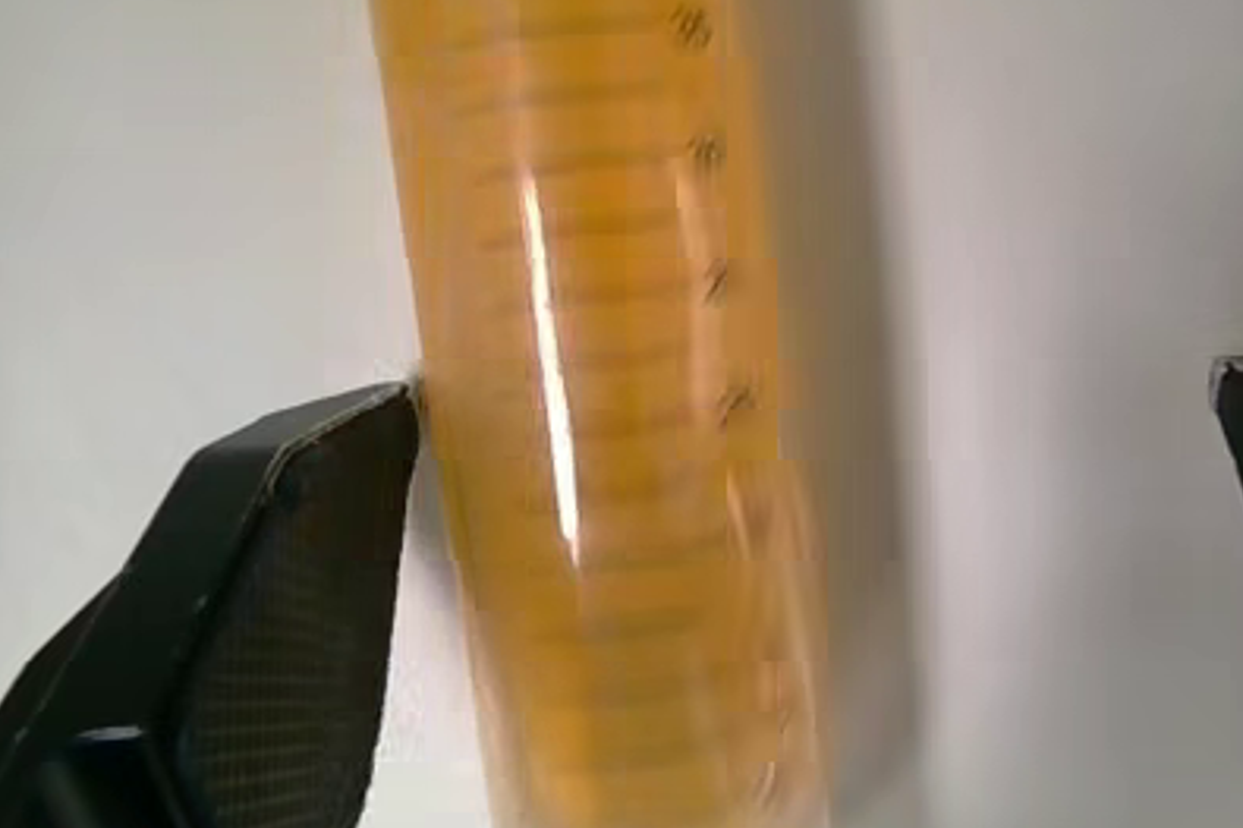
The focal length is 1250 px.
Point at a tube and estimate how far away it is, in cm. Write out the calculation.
Position in the image: (599, 319)
Edges: (410, 269), (770, 230)
Size in pixels = sqrt((770 - 410)^2 + (269 - 230)^2) = 362 px
Physical size ≈ 2.9 cm
Distance = focal length * physical size / size in pixels = 1250 * 2.9 / 362 = 10.0 cm
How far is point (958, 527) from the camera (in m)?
0.12
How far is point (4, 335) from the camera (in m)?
0.11
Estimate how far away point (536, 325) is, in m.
0.09
